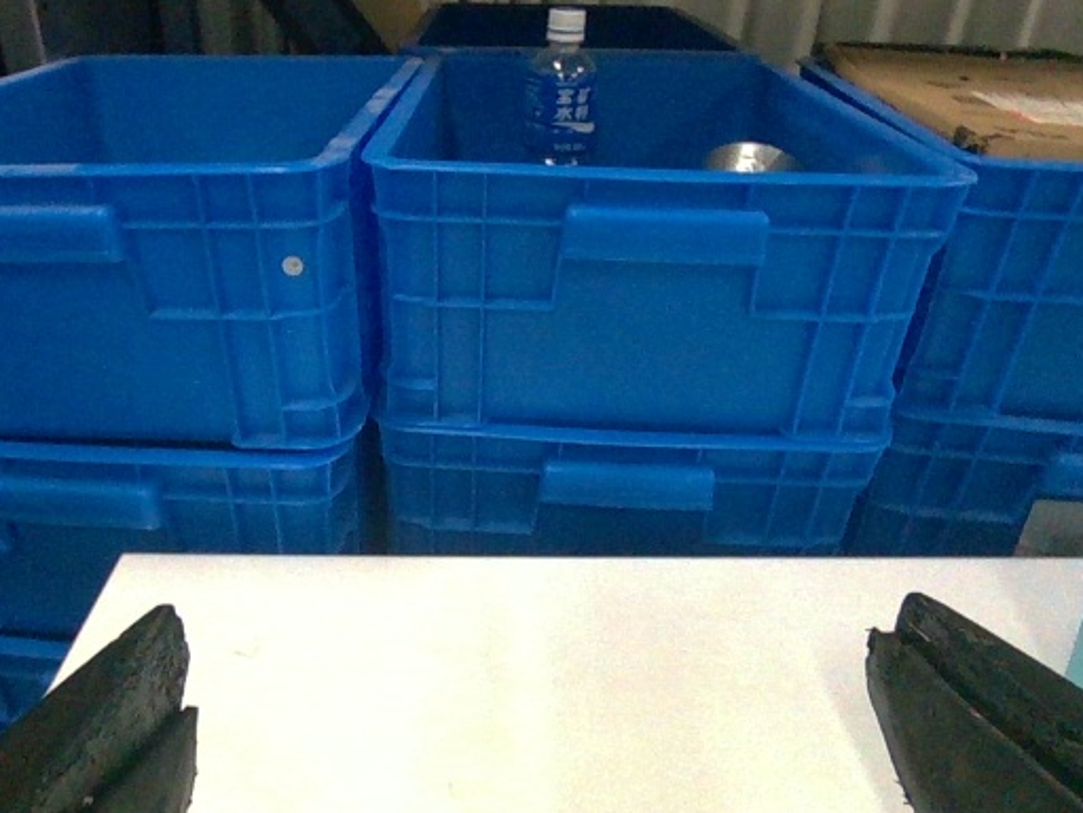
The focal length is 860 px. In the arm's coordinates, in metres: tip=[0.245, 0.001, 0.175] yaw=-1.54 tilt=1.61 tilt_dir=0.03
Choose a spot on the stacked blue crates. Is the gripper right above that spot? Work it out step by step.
Stacked blue crates: at (648, 297)
Where the gripper would land: below the picture
Offset right in the picture ≈ 0.090 m
Offset up in the picture ≈ 0.366 m
Picture right, in the arm's axes = (cos(yaw), sin(yaw)) = (cos(-1.54), sin(-1.54)) = (0.031, -1.000)
Picture up, in the arm's axes = (-sin(yaw), cos(yaw)) = (1.000, 0.031)
Move = offset right × picture right + offset up × picture up = 0.090 × (0.031, -1.000) + 0.366 × (1.000, 0.031) = (0.369, -0.079) m
Goal = tip + move = (0.245, 0.001) + (0.369, -0.079) = (0.614, -0.078) m
Length of the move = √(0.369² + (-0.079)²) = 0.377 m
Lined up (within 0.02 m)? 0.377 ≥ 0.02, so no
